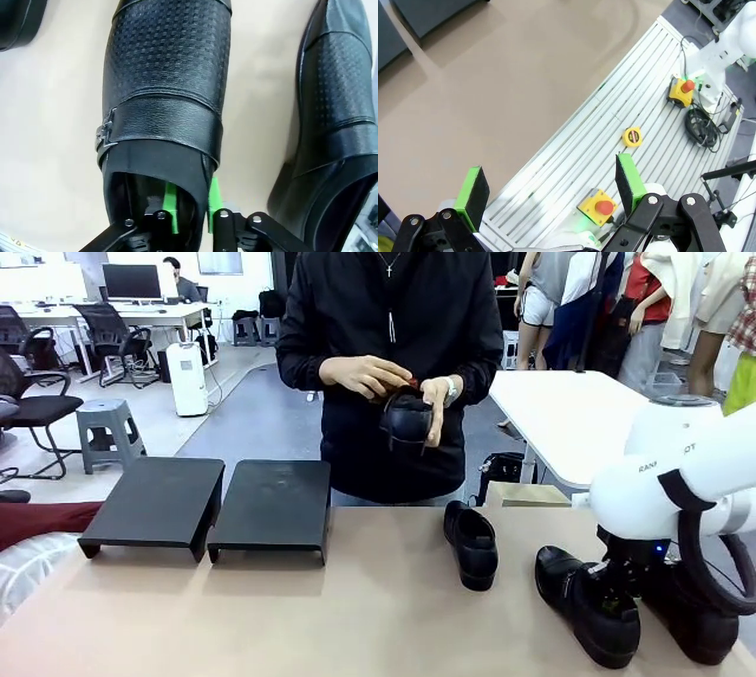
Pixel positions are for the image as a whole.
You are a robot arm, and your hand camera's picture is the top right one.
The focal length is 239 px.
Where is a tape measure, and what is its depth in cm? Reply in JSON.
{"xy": [632, 136], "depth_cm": 68.9}
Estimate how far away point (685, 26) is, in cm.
207.1
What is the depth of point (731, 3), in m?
1.876
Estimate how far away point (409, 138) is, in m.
0.456
